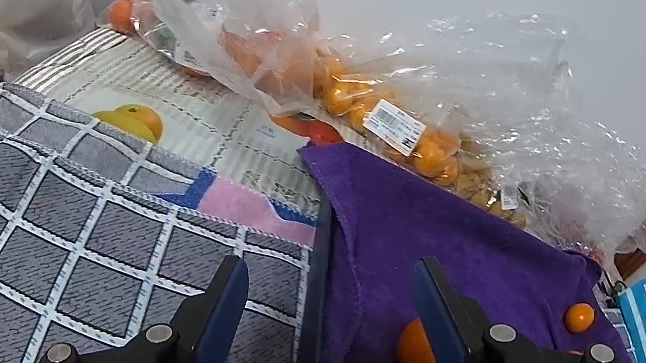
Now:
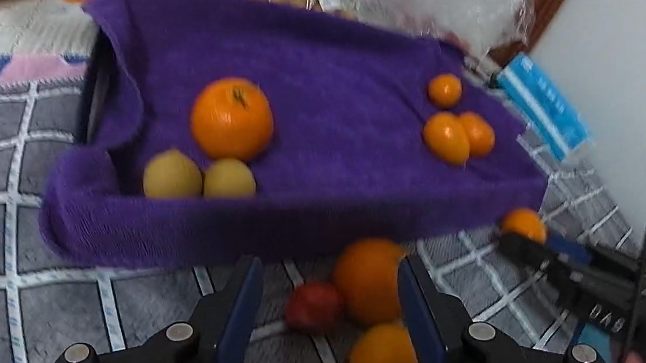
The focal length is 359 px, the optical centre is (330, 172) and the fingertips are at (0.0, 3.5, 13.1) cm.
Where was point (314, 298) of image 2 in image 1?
out of view
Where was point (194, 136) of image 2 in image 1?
[397, 356]
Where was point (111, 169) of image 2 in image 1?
out of view
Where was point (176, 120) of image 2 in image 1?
[381, 329]
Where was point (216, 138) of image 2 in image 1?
out of view
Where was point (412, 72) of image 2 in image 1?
[558, 294]
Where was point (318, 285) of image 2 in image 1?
out of view
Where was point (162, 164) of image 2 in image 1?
out of view
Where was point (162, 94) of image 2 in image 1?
[369, 293]
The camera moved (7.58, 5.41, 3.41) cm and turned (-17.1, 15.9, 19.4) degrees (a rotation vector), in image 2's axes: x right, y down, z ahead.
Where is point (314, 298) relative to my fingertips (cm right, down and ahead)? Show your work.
Match in image 1: out of view, so can't triangulate
Estimated depth ≈ 13.4 cm
Right of the camera ≈ -0.6 cm
Down from the camera ≈ 4.9 cm
Offset = (right, down, depth) − fingertips = (-0.6, 4.9, 13.4) − (0.0, 3.5, 13.1) = (-0.6, 1.4, 0.3) cm
Between the fingers? maybe
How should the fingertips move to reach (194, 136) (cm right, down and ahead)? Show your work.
Match in image 1: (397, 356)
Lens distortion: too large to triangulate
Estimated depth ≈ 16.8 cm
Right of the camera ≈ -6.7 cm
Down from the camera ≈ -1.8 cm
Offset = (right, down, depth) − fingertips = (-6.7, -1.8, 16.8) − (0.0, 3.5, 13.1) = (-6.7, -5.3, 3.7) cm
Between the fingers? no
